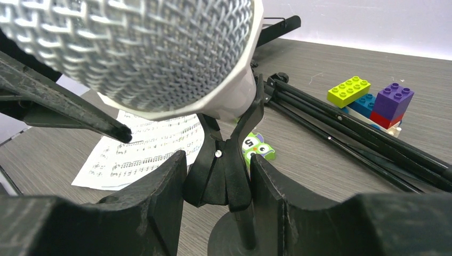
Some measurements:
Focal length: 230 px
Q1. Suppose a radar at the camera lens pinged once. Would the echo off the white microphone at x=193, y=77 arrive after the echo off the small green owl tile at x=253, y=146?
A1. no

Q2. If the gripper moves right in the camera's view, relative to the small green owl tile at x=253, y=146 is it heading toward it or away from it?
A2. toward it

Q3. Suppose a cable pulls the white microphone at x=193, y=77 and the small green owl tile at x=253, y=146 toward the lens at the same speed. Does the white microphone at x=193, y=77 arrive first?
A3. yes

